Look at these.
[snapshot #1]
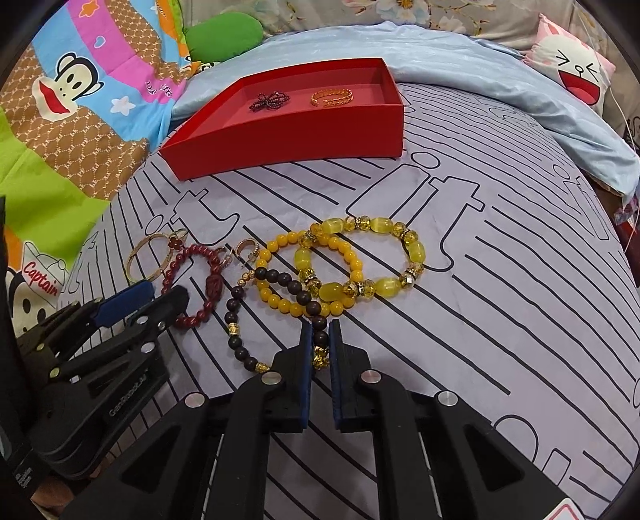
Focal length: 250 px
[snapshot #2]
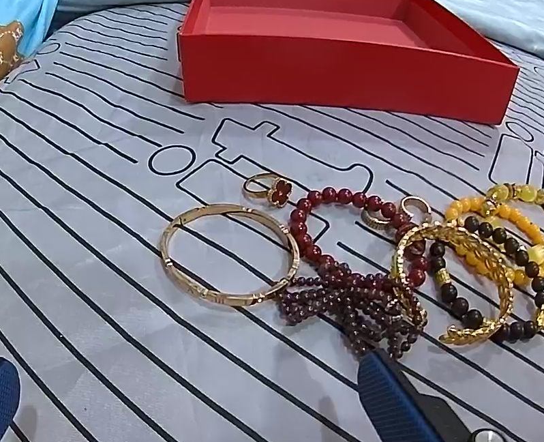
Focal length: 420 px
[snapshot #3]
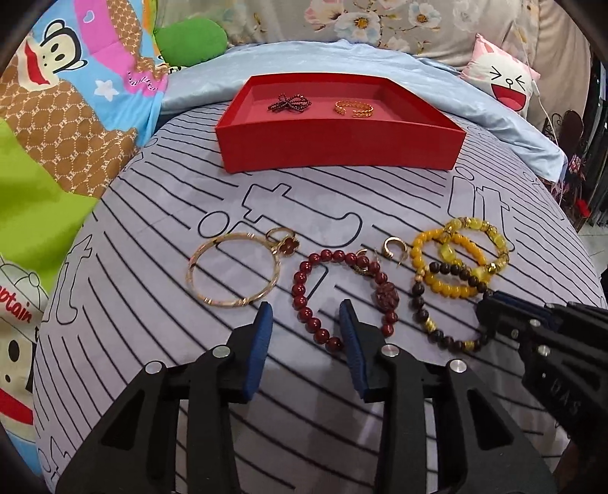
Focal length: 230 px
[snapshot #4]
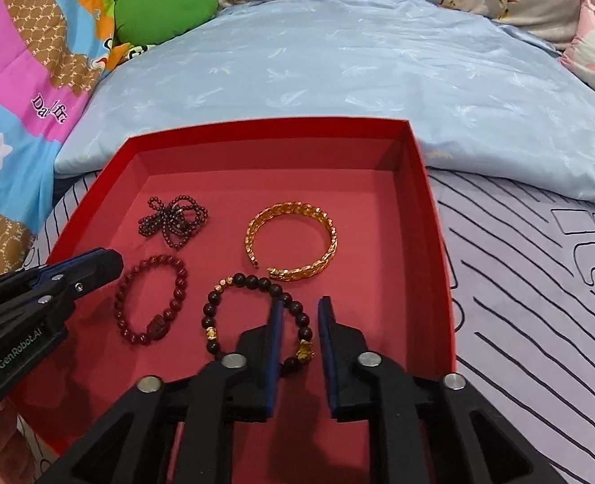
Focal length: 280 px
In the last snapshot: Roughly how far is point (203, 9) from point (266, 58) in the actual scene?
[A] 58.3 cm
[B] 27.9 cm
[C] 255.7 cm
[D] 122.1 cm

[A] 58.3 cm

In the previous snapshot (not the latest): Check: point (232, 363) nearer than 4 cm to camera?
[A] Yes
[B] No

[B] No

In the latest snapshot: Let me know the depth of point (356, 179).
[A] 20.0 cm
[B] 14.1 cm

[A] 20.0 cm

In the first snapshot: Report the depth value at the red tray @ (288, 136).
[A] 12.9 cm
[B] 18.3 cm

[B] 18.3 cm

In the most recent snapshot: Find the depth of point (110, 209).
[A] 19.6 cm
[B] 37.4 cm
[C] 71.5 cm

[A] 19.6 cm

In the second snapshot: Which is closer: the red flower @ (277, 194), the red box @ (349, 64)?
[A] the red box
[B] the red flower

[B] the red flower

